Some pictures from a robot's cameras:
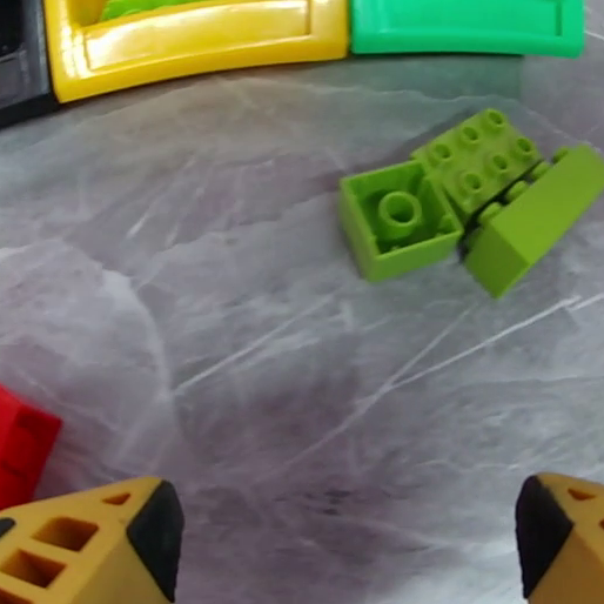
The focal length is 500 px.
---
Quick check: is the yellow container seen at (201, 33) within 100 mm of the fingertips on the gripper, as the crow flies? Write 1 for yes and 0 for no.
0
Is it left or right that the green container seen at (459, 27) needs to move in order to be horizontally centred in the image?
left
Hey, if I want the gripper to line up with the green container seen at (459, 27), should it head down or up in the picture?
up
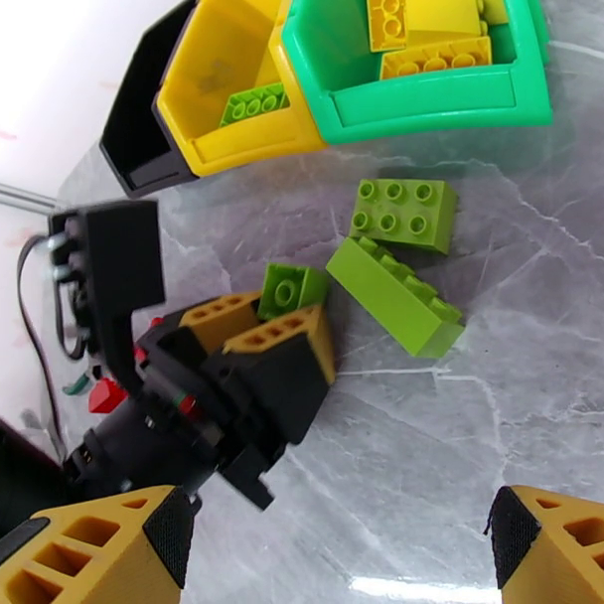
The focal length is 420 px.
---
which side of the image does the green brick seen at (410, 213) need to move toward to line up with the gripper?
left
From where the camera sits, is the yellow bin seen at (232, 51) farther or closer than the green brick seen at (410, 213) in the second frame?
farther
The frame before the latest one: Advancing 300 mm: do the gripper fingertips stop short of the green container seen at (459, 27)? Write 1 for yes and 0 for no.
0
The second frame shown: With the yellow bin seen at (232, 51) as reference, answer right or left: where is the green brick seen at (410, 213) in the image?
right
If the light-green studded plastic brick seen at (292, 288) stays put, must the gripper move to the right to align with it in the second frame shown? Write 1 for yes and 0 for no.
0
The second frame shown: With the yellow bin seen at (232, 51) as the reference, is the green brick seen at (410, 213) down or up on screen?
down
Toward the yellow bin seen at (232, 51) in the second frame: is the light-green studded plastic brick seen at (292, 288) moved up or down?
up
